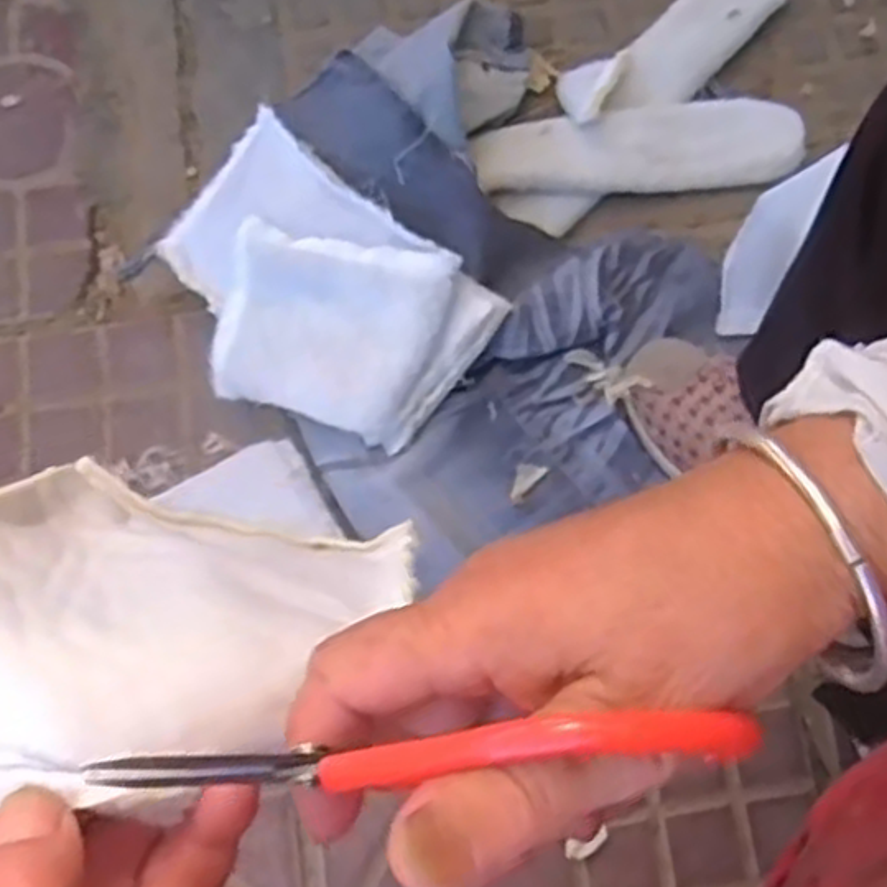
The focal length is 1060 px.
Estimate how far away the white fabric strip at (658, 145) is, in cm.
70.3
